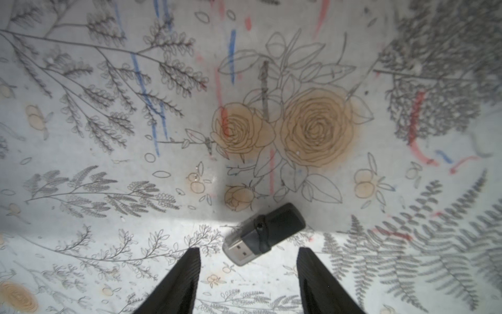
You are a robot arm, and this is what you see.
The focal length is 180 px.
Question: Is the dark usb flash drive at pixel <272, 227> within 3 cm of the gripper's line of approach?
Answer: Yes

